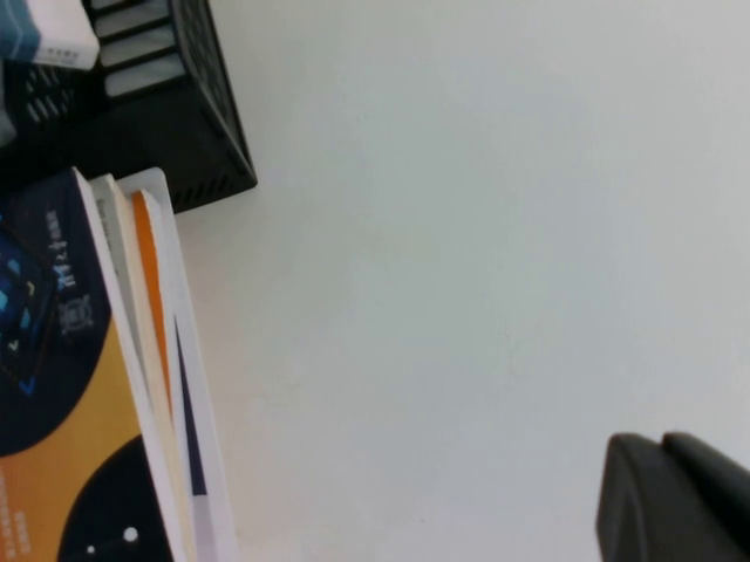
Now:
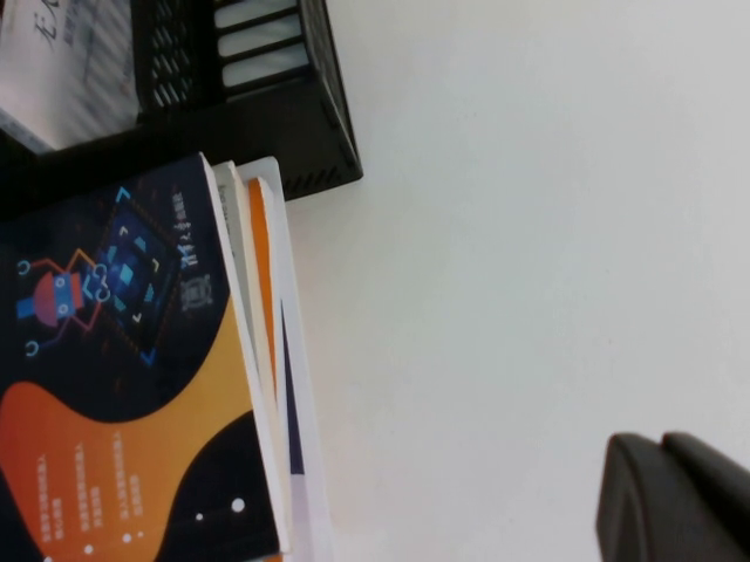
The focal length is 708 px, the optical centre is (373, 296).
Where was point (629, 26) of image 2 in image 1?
[510, 24]
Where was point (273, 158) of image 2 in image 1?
[159, 169]
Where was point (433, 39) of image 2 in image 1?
[320, 42]
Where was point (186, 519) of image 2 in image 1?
[77, 552]
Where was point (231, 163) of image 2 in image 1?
[109, 176]
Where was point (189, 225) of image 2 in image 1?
[65, 244]
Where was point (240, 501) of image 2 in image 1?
[133, 530]
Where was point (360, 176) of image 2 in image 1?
[254, 183]
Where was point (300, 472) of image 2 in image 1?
[202, 492]
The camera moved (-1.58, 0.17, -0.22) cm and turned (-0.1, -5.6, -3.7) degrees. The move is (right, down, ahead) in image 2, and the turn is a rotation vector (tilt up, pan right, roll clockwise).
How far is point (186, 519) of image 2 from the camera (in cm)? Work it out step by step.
Match in image 1: (77, 552)
Lens distortion: small
Corrected for the turn = (77, 552) rotated by (0.1, 5.6, 3.7) degrees = (140, 525)
Parallax in x = 140 - 186 = -46 px
Pixels from centre = 140 - 373 = -233 px
Depth = (focal length * move right - pixels from centre * move ahead) / parallax = (708 * (-1.58) - (-233) * (-0.22)) / (-46) = (-1118.64 - 51.26) / (-46) = -1169.9 / (-46) = 25.4 cm
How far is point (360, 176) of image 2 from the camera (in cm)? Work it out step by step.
Match in image 1: (254, 183)
Lens distortion: small
Corrected for the turn = (254, 183) rotated by (0.1, 5.6, 3.7) degrees = (332, 178)
Parallax in x = 332 - 360 = -28 px
Pixels from centre = 332 - 373 = -41 px
Depth = (focal length * move right - pixels from centre * move ahead) / parallax = (708 * (-1.58) - (-41) * (-0.22)) / (-28) = (-1118.64 - 9.02) / (-28) = -1127.66 / (-28) = 40.3 cm
